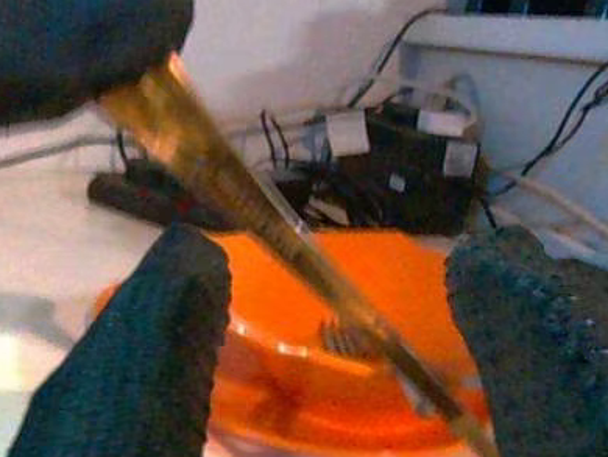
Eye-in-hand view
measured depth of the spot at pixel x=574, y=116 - 57.3 cm
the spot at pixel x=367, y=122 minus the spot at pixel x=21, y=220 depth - 18.4 cm
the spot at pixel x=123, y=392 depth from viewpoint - 6.2 cm
